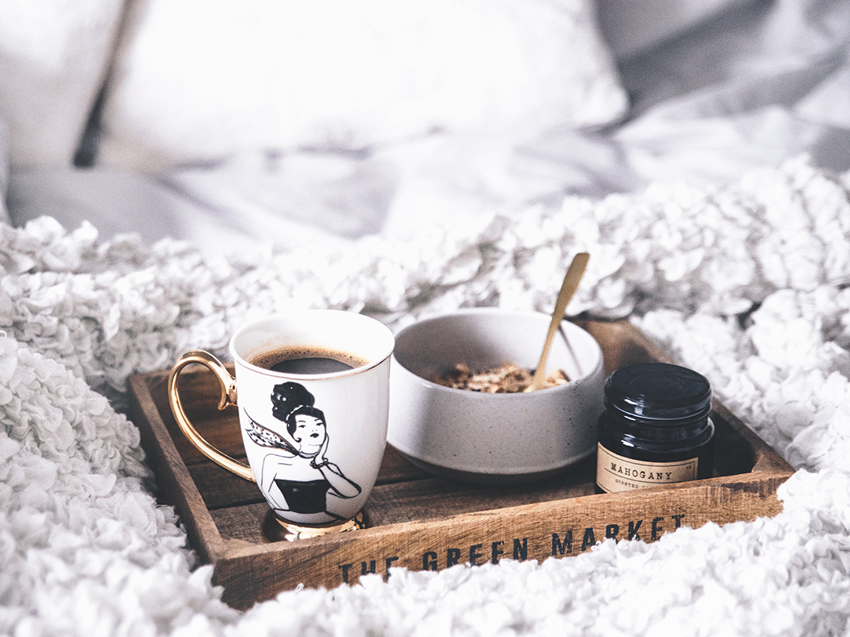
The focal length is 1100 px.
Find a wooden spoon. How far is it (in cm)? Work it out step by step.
Pixel: (559, 314)
Edges: (531, 391), (582, 253)
Size in the image = sqrt((582 - 531)^2 + (391 - 253)^2) = 147 px
Actual size: about 9.3 cm
Depth = focal length * actual size / size in the image = 1100 * 9.3 / 147 = 69.6 cm
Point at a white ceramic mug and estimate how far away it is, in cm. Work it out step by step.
Pixel: (303, 414)
Edges: (288, 313), (319, 534)
Size in the image = sqrt((319 - 288)^2 + (534 - 313)^2) = 223 px
Actual size: about 11.7 cm
Depth = focal length * actual size / size in the image = 1100 * 11.7 / 223 = 57.7 cm
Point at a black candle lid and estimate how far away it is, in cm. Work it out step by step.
Pixel: (658, 392)
Edges: (605, 387), (711, 396)
Size in the image = sqrt((711 - 605)^2 + (396 - 387)^2) = 106 px
Actual size: about 5.8 cm
Depth = focal length * actual size / size in the image = 1100 * 5.8 / 106 = 60.2 cm
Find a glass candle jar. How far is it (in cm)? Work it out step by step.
Pixel: (655, 427)
Edges: (625, 490), (683, 367)
Size in the image = sqrt((683 - 625)^2 + (490 - 367)^2) = 136 px
Actual size: about 7.3 cm
Depth = focal length * actual size / size in the image = 1100 * 7.3 / 136 = 59.0 cm
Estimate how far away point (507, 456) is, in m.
0.625
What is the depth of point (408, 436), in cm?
64.6
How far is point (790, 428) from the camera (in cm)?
65.2
